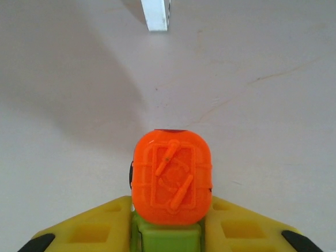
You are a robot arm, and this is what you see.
Query: depth from camera for the white shelf leg @ column 155, row 9
Use millimeters.
Result: About 119 mm.
Query: Using depth, how far is the point at column 98, row 136 from the point at column 155, row 139 (millimeters)?
Result: About 64 mm.
Query: Identify the one closer to the camera: the point at column 238, row 198 or the point at column 155, row 139.
Result: The point at column 155, row 139.
Query: Is it more than 90 mm from the camera to the point at column 98, row 136?
Result: Yes.
Query: Next: the point at column 192, row 202 or the point at column 270, row 187, which is closer to the camera?
Result: The point at column 192, row 202.
Query: How much distance separates the camera from the point at column 244, row 171 (millimeters)?
Result: About 114 mm.
Query: How far does the point at column 197, row 115 lie from the point of view of this shot (millimeters)?
Result: About 123 mm.
